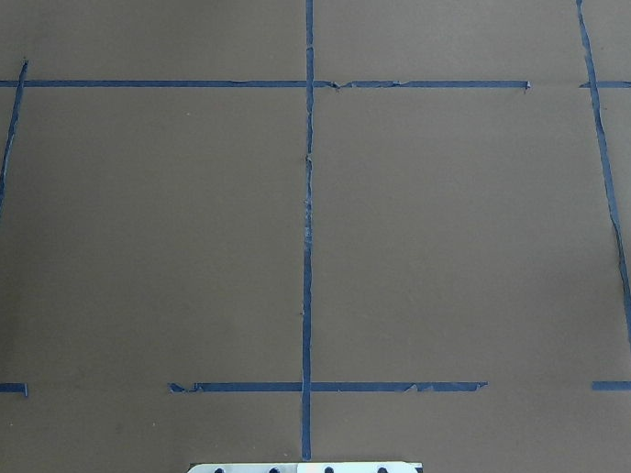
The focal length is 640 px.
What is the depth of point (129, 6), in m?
0.939
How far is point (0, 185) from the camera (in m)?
0.839
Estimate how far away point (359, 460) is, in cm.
71.9
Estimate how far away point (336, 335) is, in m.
0.779
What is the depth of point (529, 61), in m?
0.911
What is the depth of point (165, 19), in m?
0.935
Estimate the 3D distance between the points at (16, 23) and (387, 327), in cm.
67.7
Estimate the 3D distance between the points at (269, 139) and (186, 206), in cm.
14.0
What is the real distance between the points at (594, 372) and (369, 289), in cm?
28.3
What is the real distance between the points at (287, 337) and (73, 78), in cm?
46.6
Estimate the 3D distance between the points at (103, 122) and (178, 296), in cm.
26.3
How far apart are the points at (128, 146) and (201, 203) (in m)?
0.132
